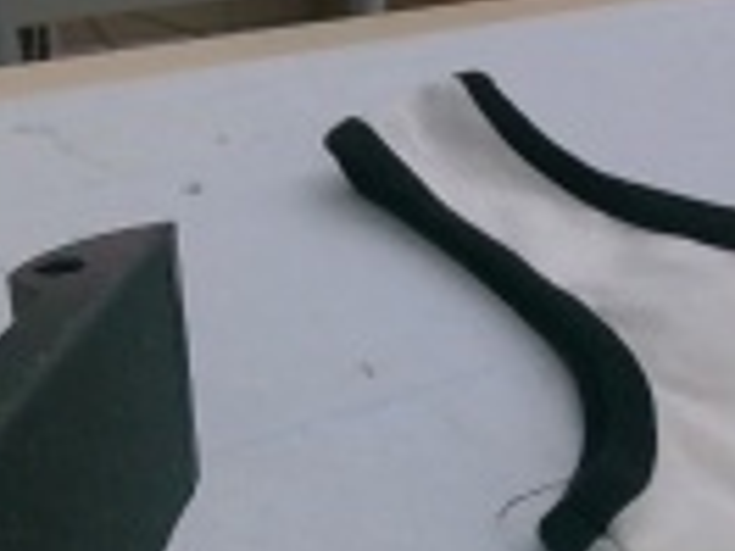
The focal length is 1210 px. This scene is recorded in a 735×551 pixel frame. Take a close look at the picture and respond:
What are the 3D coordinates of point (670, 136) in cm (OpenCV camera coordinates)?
(9.1, -4.2, 35.5)

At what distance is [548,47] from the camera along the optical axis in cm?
43.2

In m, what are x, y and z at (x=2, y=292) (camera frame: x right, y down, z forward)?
(-0.079, 0.004, 0.278)

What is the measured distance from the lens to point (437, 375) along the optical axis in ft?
0.79

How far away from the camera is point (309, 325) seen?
0.26m

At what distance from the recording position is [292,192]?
32.4 centimetres

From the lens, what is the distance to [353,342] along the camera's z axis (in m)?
0.26

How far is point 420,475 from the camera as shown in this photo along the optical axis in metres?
0.21

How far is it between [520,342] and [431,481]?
0.05m

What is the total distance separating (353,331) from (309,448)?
0.04 m

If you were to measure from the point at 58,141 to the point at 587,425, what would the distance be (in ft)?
0.65

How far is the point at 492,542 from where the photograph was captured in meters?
0.20

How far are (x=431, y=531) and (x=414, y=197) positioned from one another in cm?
12.2

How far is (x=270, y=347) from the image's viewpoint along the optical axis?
0.834 ft

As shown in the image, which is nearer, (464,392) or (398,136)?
(464,392)

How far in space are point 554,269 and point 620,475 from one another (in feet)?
0.27

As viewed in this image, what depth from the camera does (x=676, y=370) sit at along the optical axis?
9.53 inches

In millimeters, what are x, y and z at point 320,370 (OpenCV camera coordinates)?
(-9, 19, 246)
